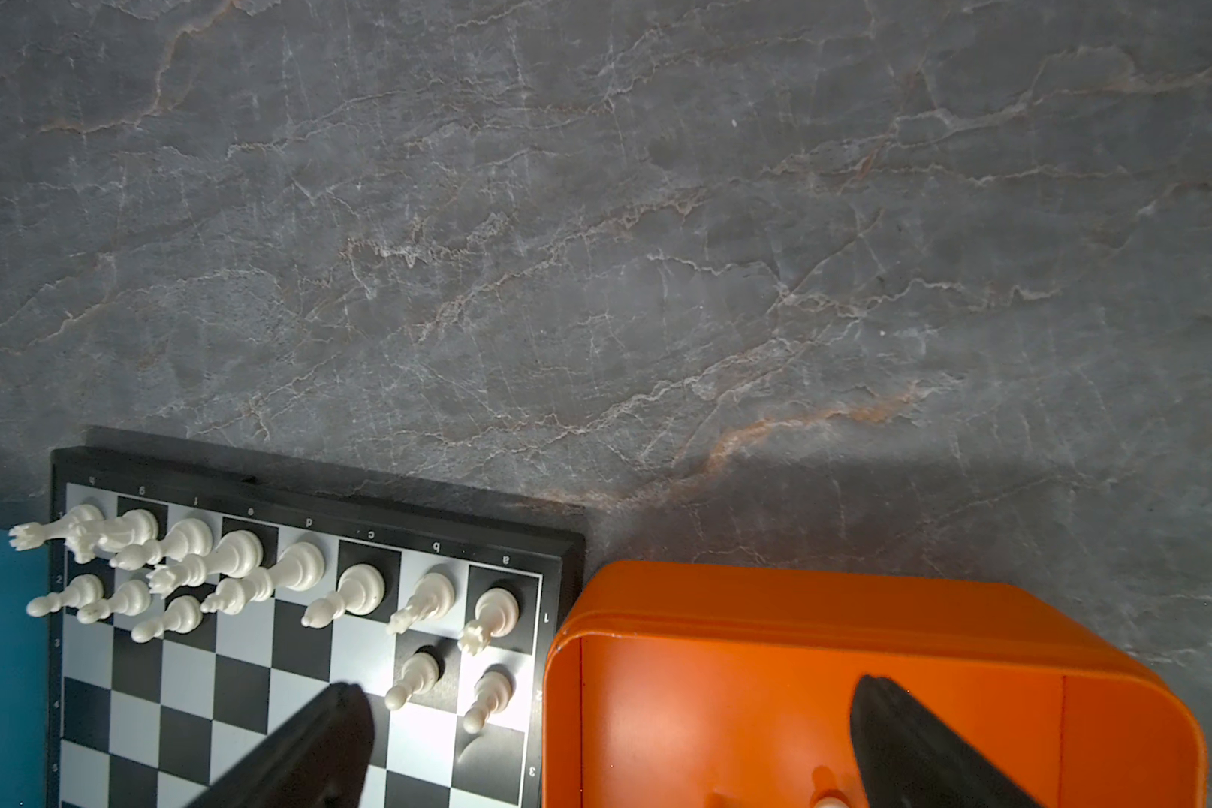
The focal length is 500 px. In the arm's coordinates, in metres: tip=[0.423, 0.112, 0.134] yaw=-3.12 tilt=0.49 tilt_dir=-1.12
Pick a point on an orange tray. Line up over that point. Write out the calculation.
Orange tray: at (707, 665)
Going straight down, the gripper lands at: (666, 536)
Error right in the picture ≈ 0.017 m
Error up in the picture ≈ -0.048 m
Picture right, in the arm's axes = (cos(yaw), sin(yaw)) = (cos(-3.12), sin(-3.12)) = (-1.000, -0.022)
Picture up, in the arm's axes = (-sin(yaw), cos(yaw)) = (0.022, -1.000)
Move = error right · picture right + error up · picture up = 0.017 · (-1.000, -0.022) + (-0.048) · (0.022, -1.000) = (-0.018, 0.048) m
Target = tip + move = (0.423, 0.112) + (-0.018, 0.048) = (0.405, 0.160) m
Length of the move = √((-0.018)² + 0.048²) = 0.051 m
Lined up already (within 0.02 m)? 0.051 ≥ 0.02, so no
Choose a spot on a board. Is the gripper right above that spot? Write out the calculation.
Board: at (161, 709)
Going straight down, the gripper lands at: (666, 536)
Error right in the picture ≈ -0.249 m
Error up in the picture ≈ -0.088 m
Picture right, in the arm's axes = (cos(yaw), sin(yaw)) = (cos(-3.12), sin(-3.12)) = (-1.000, -0.022)
Picture up, in the arm's axes = (-sin(yaw), cos(yaw)) = (0.022, -1.000)
Move = error right · picture right + error up · picture up = -0.249 · (-1.000, -0.022) + (-0.088) · (0.022, -1.000) = (0.247, 0.093) m
Target = tip + move = (0.423, 0.112) + (0.247, 0.093) = (0.670, 0.205) m
Length of the move = √(0.247² + 0.093²) = 0.264 m
Lined up (within 0.02 m)? 0.264 ≥ 0.02, so no
